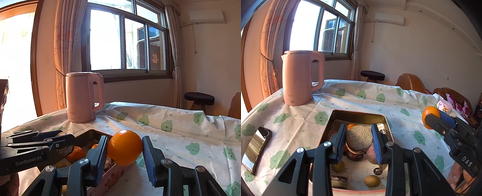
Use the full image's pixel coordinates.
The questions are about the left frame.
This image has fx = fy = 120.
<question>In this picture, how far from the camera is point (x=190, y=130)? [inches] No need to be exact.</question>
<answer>13 inches</answer>
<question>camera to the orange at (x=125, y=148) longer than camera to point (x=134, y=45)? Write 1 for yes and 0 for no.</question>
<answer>0</answer>
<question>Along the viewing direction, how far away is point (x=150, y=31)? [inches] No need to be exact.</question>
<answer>74 inches</answer>
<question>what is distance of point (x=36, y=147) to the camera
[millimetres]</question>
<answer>102 millimetres</answer>
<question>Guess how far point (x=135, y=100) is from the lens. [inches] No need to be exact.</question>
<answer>67 inches</answer>
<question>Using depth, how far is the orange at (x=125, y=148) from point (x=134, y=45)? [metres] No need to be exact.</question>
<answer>1.85 metres</answer>
